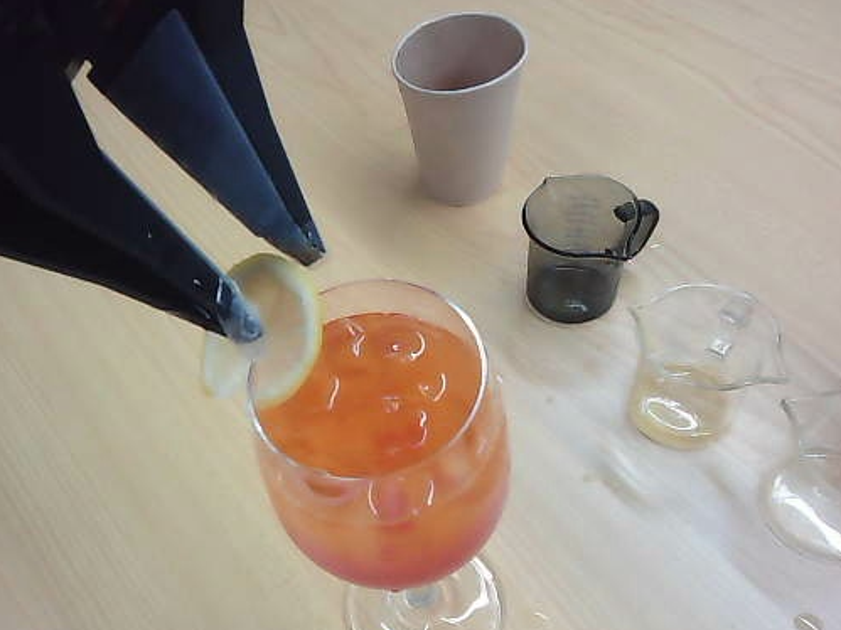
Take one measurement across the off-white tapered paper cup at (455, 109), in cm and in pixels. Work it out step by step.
Actual size ≈ 6.1 cm
Edges: (407, 109), (513, 109)
Apparent size = 513 - 407 = 106 px
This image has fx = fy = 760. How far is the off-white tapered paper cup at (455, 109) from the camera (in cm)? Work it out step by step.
Distance = focal length × actual size / apparent size = 760 × 6.1 / 106 = 43.7 cm
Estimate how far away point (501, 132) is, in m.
0.459
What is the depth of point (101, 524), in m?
0.427
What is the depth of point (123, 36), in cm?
18.0
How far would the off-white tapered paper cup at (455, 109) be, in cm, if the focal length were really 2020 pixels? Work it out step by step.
Distance = focal length × actual size / apparent size = 2020 × 6.1 / 106 = 116.2 cm
